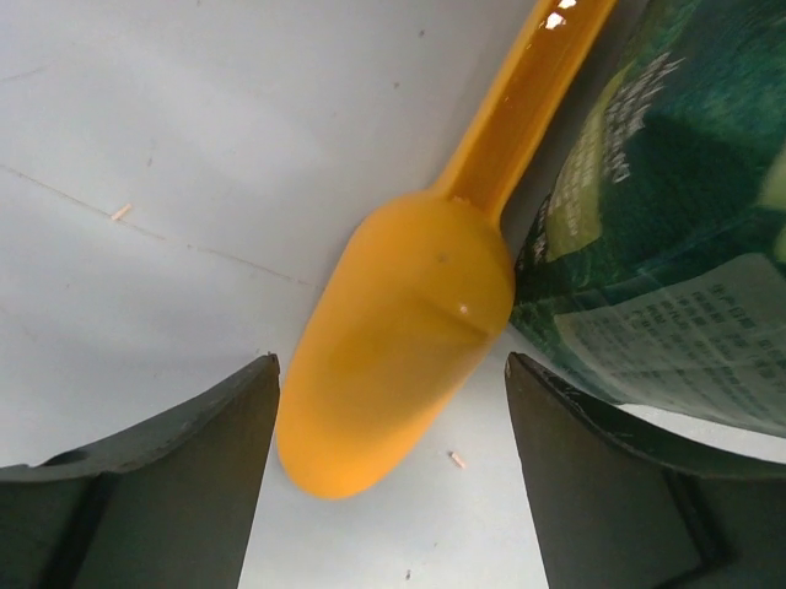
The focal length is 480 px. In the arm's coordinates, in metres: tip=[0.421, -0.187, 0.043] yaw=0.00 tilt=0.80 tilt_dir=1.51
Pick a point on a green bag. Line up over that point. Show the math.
Green bag: pixel (651, 266)
Where the gripper would land: (394, 350)
Error right in the picture ≈ 0.050 m
Error up in the picture ≈ 0.027 m
Picture right, in the arm's axes = (cos(yaw), sin(yaw)) = (cos(0.00), sin(0.00)) = (1.000, 0.000)
Picture up, in the arm's axes = (-sin(yaw), cos(yaw)) = (0.000, 1.000)
Move = error right × picture right + error up × picture up = 0.050 × (1.000, 0.000) + 0.027 × (0.000, 1.000) = (0.050, 0.027) m
Goal = tip + move = (0.421, -0.187) + (0.050, 0.027) = (0.471, -0.160) m
Distance to move = √(0.050² + 0.027²) = 0.057 m
Lined up already (within 0.02 m)? 0.057 ≥ 0.02, so no
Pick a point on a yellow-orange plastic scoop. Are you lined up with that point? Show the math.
Yellow-orange plastic scoop: pixel (415, 303)
Where the gripper would land: (394, 350)
Error right in the picture ≈ 0.006 m
Error up in the picture ≈ 0.015 m
Picture right, in the arm's axes = (cos(yaw), sin(yaw)) = (cos(0.00), sin(0.00)) = (1.000, 0.000)
Picture up, in the arm's axes = (-sin(yaw), cos(yaw)) = (0.000, 1.000)
Move = error right × picture right + error up × picture up = 0.006 × (1.000, 0.000) + 0.015 × (0.000, 1.000) = (0.006, 0.015) m
Goal = tip + move = (0.421, -0.187) + (0.006, 0.015) = (0.427, -0.172) m
Distance to move = √(0.006² + 0.015²) = 0.016 m
Lined up (within 0.02 m)? 0.016 < 0.02, so yes
